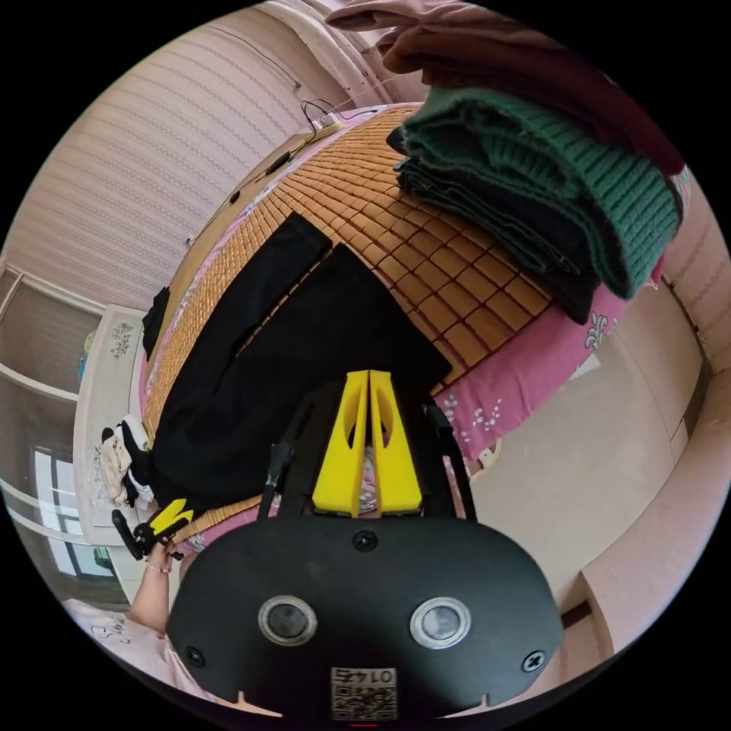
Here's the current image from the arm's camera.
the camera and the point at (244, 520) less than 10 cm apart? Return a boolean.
false
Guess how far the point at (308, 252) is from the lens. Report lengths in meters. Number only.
0.300
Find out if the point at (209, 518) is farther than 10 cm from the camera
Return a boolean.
true
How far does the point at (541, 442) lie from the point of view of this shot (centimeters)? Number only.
48.3
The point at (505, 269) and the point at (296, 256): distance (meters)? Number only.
0.306
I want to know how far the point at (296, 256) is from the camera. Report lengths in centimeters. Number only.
31.4
